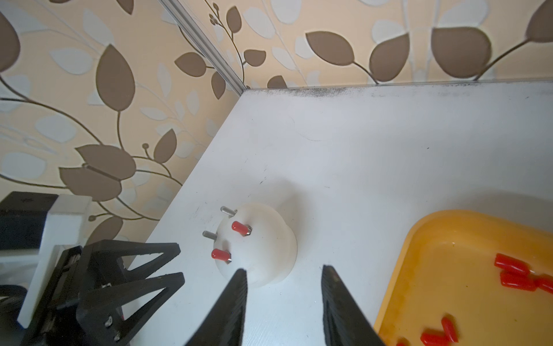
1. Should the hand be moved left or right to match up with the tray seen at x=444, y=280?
Right.
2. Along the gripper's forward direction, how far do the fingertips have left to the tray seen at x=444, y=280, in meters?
~0.085 m.
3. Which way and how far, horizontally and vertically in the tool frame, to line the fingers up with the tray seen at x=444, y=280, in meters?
Right by 0.186 m, down by 0.118 m.
